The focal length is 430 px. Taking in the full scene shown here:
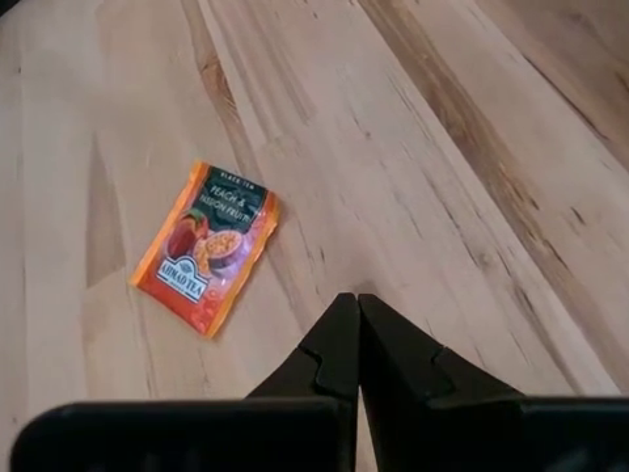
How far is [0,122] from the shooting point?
35.6cm

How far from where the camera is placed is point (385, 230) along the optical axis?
0.18 m

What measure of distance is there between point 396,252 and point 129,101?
220 millimetres

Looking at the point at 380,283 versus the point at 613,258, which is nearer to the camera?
the point at 613,258

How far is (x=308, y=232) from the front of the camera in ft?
0.65

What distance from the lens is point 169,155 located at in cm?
25.5

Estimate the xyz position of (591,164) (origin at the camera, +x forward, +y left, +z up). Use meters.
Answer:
(0.155, -0.104, 0.027)

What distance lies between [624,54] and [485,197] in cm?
7.8

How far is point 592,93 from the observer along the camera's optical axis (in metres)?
0.16

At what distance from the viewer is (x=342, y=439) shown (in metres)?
0.04

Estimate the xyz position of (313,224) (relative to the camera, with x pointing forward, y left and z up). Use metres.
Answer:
(0.198, 0.000, 0.005)

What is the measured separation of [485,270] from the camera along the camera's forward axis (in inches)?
6.26

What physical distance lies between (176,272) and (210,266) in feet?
0.07

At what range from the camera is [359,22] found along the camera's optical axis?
22.6 centimetres

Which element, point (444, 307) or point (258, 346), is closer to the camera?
point (444, 307)

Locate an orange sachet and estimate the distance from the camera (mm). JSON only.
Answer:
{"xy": [206, 245], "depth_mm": 214}

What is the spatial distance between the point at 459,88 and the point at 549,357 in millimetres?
119

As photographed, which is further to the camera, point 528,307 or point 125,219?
point 125,219
